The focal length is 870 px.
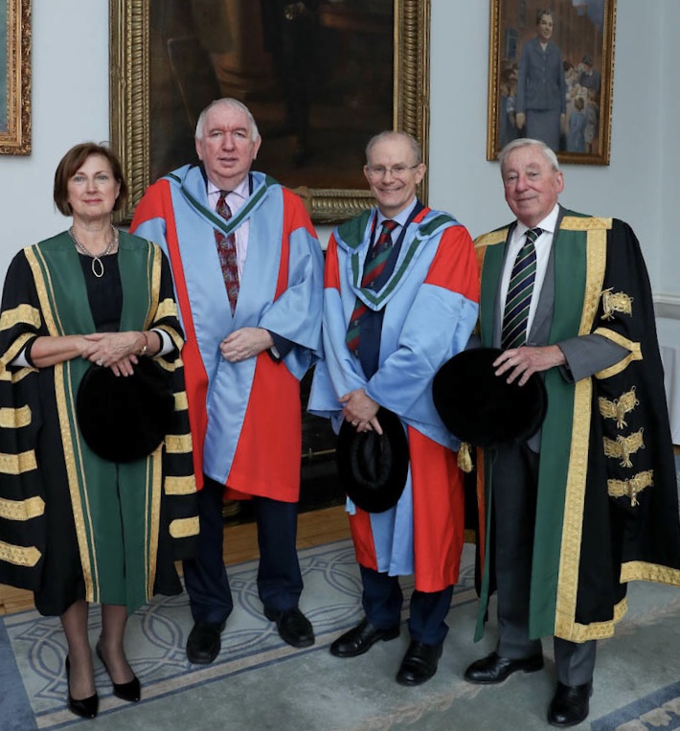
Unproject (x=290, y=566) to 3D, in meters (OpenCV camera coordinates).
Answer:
(-0.20, 0.81, 3.52)

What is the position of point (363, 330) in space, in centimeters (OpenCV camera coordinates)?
(8, -13, 312)

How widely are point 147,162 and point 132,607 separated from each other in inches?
99.0

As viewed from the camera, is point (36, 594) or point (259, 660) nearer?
point (36, 594)

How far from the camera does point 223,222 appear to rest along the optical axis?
10.6 ft

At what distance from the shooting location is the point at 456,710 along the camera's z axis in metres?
2.93

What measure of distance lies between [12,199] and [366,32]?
2377 mm

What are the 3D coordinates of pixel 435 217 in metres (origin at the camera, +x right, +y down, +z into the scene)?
(0.34, -0.53, 3.10)

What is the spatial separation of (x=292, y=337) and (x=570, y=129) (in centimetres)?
394

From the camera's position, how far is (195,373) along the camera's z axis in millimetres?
3223

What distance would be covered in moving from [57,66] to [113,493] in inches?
98.6

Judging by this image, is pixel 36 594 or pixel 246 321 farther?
pixel 246 321

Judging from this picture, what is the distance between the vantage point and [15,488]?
8.80ft

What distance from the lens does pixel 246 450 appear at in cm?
329

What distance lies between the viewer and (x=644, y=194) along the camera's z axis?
7008 millimetres

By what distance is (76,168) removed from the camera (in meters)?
2.71

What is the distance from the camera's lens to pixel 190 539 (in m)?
2.96

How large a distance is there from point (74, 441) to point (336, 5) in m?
3.49

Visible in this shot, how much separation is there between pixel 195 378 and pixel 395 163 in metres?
1.06

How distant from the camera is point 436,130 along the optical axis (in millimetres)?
5719
